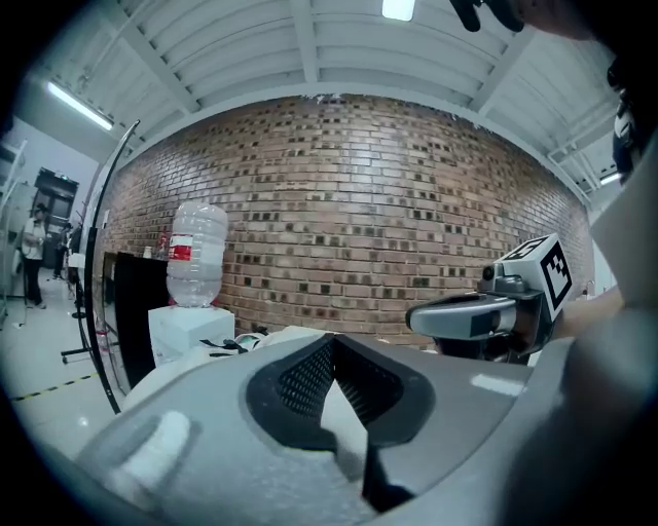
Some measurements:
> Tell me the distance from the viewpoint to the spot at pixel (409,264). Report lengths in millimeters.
734 mm.
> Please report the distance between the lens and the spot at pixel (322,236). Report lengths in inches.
30.3 in.
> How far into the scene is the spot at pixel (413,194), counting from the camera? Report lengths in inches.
30.0 in.
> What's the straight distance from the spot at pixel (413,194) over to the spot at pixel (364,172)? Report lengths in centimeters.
30.2 cm.
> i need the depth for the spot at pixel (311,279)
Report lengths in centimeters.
75.5 cm.
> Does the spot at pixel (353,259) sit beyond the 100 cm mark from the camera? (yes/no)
No.
